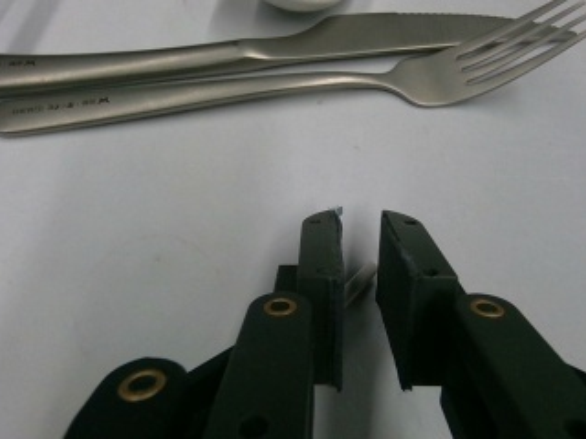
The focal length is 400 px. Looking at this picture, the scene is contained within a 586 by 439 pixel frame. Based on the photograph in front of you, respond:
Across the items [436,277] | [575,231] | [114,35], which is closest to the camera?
[436,277]

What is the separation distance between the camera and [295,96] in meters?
0.139

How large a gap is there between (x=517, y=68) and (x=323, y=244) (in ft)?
0.333

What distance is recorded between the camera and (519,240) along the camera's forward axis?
4.59 inches

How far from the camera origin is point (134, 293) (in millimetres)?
114

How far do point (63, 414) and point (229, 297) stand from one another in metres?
0.048

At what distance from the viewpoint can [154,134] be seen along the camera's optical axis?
0.134 m

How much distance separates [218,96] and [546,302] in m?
0.121

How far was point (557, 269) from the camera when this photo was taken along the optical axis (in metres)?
0.112

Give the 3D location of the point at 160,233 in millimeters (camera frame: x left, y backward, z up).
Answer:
(39, -121, -4)

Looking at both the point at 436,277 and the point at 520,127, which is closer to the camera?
the point at 436,277

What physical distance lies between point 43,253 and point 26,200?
0.019 meters

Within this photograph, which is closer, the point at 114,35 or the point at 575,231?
the point at 575,231

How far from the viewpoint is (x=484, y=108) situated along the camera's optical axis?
13.6cm

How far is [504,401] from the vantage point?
0.049m

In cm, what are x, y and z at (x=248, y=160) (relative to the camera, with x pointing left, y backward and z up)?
(1.4, -13.0, 1.9)

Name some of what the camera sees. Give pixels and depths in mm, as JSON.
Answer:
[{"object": "thin white chopstick", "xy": [358, 278], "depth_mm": 98}, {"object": "fork", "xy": [238, 88], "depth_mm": 135}]

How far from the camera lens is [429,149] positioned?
130mm
